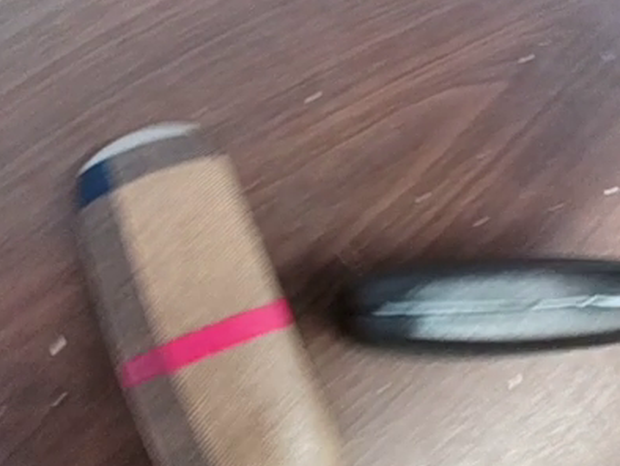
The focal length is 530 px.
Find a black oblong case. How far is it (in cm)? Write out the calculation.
Location: (520, 303)
Edge pixels: (522, 258), (526, 348)
Span in the image = sqrt((526 - 522)^2 + (348 - 258)^2) = 90 px
Real span ≈ 3.1 cm
Distance = focal length * real span / span in the image = 530 * 3.1 / 90 = 18.3 cm
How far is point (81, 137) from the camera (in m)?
0.215
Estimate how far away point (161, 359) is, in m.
0.160
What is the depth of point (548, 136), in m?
0.275
